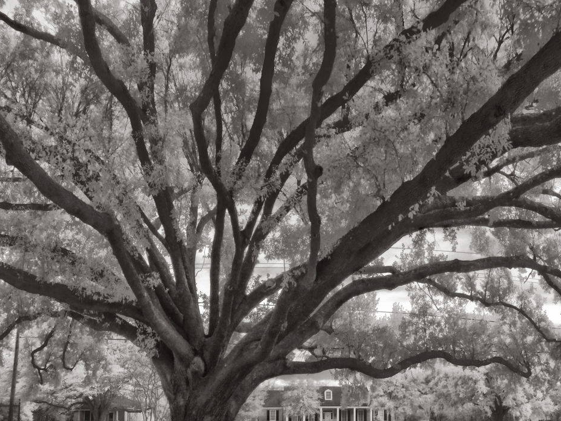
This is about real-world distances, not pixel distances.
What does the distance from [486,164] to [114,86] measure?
6509 millimetres

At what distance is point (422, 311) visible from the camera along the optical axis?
61.2 feet

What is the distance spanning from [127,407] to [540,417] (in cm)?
3899

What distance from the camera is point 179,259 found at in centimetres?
1251

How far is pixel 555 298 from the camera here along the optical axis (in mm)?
16728

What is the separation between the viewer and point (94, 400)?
41474mm

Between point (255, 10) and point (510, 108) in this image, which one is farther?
point (255, 10)

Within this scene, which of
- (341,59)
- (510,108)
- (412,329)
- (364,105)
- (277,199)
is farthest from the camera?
(412,329)

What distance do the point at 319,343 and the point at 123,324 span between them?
7.38 meters

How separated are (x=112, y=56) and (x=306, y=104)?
13.3ft

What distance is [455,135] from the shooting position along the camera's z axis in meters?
6.65

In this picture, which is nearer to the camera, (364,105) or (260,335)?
(364,105)

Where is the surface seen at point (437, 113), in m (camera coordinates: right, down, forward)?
(2.05, -1.27, 6.88)

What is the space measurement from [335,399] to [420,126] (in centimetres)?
7216

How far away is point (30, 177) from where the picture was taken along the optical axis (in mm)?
7130

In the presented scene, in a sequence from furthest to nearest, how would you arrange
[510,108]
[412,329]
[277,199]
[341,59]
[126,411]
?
[126,411] > [412,329] > [277,199] > [341,59] > [510,108]

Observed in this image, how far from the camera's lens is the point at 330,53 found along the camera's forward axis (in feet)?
24.2

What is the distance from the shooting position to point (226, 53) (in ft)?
27.2

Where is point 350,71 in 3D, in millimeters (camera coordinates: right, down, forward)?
(1238, -2461, 9257)

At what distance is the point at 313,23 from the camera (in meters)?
10.1

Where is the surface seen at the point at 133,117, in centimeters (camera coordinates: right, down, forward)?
(-292, -185, 1018)

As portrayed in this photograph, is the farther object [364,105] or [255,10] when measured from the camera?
[255,10]

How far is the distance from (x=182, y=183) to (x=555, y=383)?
23.7m
